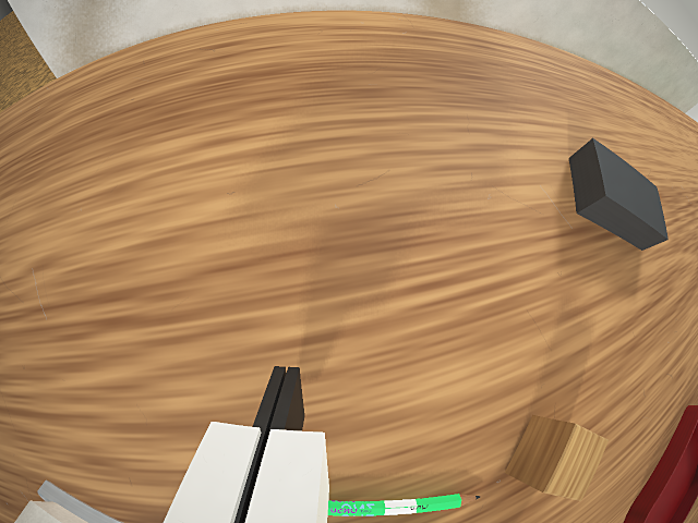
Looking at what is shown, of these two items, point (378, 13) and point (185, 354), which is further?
point (378, 13)

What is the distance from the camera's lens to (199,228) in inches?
5.07

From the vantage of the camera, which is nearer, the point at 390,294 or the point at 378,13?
the point at 390,294

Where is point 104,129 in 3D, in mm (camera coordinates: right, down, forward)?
(-154, -83, 137)

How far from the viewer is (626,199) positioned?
0.455ft

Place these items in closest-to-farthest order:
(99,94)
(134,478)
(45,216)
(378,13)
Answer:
(134,478) → (45,216) → (99,94) → (378,13)

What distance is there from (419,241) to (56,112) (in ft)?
0.90

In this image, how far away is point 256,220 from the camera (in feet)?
0.44

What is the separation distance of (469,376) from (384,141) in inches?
4.92

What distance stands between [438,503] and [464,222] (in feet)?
0.44

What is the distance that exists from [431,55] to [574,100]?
14.9cm

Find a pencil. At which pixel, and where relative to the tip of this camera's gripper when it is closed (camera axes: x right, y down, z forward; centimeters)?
(398,506), offset (4.2, 5.6, -0.4)

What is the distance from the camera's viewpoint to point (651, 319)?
151mm

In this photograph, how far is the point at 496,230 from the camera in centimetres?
14.8

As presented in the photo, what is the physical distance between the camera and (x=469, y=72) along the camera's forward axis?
185 millimetres

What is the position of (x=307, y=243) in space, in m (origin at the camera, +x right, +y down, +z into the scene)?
(-0.018, -0.008, 0.133)

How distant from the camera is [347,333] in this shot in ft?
0.41

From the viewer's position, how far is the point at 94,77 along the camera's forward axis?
148mm

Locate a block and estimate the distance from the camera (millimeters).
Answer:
[557, 458], 90 millimeters
